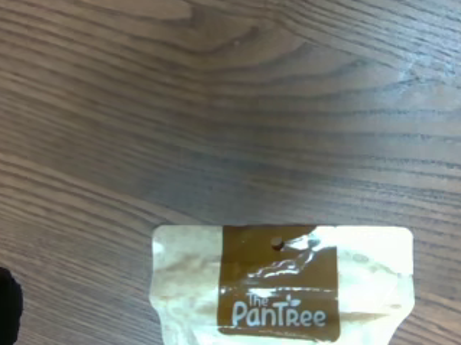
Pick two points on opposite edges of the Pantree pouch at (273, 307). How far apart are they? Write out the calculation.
Actual size ≈ 15.2 cm
Edge pixels: (155, 307), (412, 307)
Apparent size = 412 - 155 = 257 px
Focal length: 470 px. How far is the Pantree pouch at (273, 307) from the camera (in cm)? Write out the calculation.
Distance = focal length * actual size / apparent size = 470 * 15.2 / 257 = 27.8 cm
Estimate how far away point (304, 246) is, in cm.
28.0
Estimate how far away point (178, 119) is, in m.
0.281
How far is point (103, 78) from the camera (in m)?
0.281
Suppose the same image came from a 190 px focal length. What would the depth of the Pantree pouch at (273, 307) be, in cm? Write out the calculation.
Distance = focal length * actual size / apparent size = 190 * 15.2 / 257 = 11.2 cm
